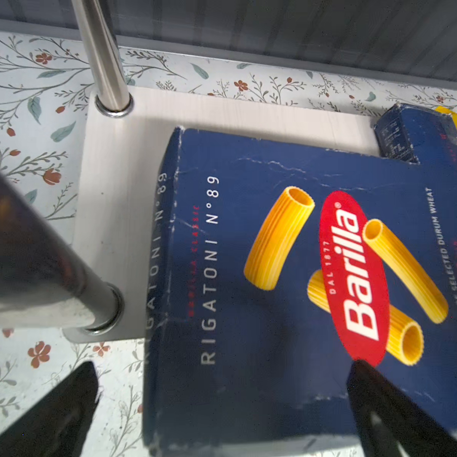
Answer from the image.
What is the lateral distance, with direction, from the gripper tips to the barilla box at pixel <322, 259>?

5.5 centimetres to the right

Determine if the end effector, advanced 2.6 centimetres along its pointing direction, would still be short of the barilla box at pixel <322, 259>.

yes

